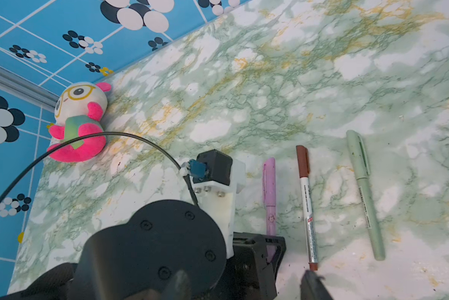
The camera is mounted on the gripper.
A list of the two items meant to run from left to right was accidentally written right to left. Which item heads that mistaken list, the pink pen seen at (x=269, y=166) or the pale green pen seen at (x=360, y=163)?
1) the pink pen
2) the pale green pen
2) the pale green pen

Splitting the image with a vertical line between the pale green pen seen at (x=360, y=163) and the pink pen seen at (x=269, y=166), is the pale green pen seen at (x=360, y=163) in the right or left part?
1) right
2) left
1) right

